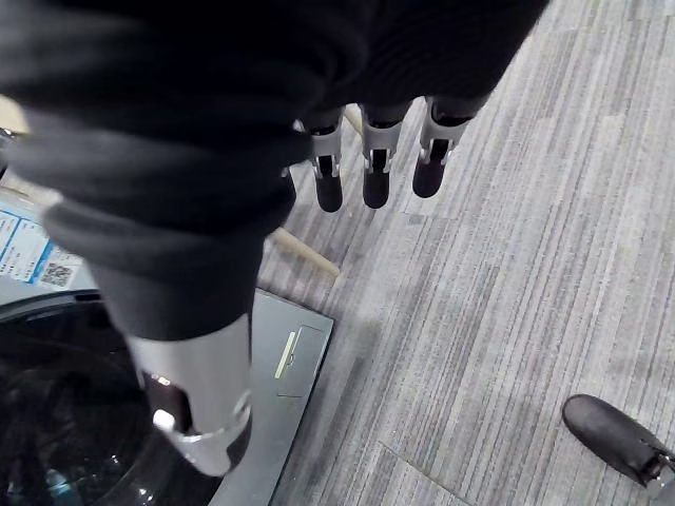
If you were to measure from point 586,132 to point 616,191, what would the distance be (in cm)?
14.4

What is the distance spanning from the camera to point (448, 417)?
0.595 meters

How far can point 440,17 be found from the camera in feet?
0.199

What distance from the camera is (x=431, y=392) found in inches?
24.48

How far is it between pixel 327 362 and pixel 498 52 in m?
0.737

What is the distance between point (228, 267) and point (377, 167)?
128 mm

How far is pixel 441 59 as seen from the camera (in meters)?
0.072

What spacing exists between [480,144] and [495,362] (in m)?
0.480

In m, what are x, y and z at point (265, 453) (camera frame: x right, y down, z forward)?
(-0.111, 0.364, 0.657)

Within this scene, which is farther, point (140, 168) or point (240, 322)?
point (240, 322)

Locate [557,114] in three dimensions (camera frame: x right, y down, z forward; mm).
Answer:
(490, -322, 693)

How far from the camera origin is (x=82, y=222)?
5.3 centimetres

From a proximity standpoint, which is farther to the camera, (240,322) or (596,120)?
(596,120)

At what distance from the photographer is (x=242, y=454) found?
0.089m

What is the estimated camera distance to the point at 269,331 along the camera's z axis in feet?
2.102

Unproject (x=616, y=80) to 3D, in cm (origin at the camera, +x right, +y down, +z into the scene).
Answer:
(58.9, -37.7, 65.7)

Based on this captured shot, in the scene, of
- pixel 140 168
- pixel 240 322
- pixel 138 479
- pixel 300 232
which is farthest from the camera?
pixel 300 232

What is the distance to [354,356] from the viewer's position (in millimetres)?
727

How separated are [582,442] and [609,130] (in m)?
0.562

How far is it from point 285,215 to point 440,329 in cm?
64.9

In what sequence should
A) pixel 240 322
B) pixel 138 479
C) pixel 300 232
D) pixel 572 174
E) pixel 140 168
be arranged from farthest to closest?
pixel 300 232, pixel 572 174, pixel 138 479, pixel 240 322, pixel 140 168

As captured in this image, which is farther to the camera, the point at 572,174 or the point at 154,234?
the point at 572,174

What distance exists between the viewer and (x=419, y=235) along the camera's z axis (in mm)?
755
